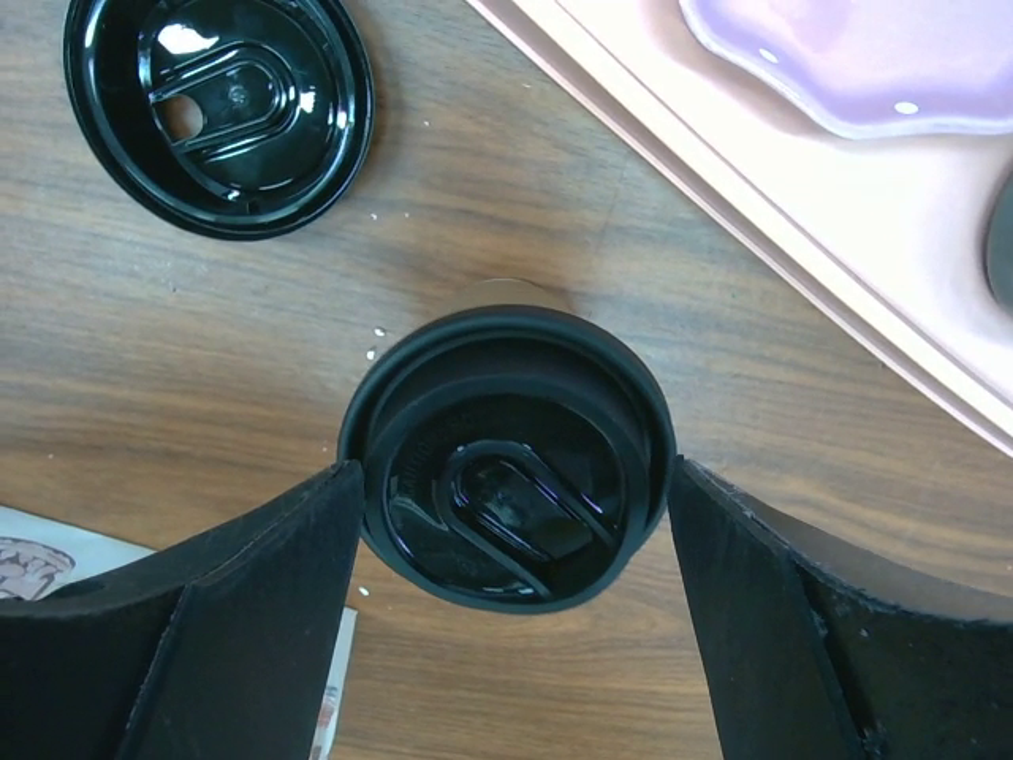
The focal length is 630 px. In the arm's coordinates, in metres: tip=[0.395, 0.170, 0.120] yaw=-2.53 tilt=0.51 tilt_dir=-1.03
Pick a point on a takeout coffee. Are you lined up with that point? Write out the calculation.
Takeout coffee: at (504, 507)
Where the gripper would land: (513, 464)
Error right in the picture ≈ -0.003 m
Error up in the picture ≈ -0.013 m
Picture right, in the arm's axes = (cos(yaw), sin(yaw)) = (cos(-2.53), sin(-2.53)) = (-0.819, -0.574)
Picture up, in the arm's axes = (-sin(yaw), cos(yaw)) = (0.574, -0.819)
Move = error right × picture right + error up × picture up = -0.003 × (-0.819, -0.574) + (-0.013) × (0.574, -0.819) = (-0.005, 0.012) m
Goal = tip + move = (0.395, 0.170) + (-0.005, 0.012) = (0.390, 0.182) m
Length of the move = √((-0.005)² + 0.012²) = 0.013 m
Lined up (within 0.02 m)? 0.013 < 0.02, so yes
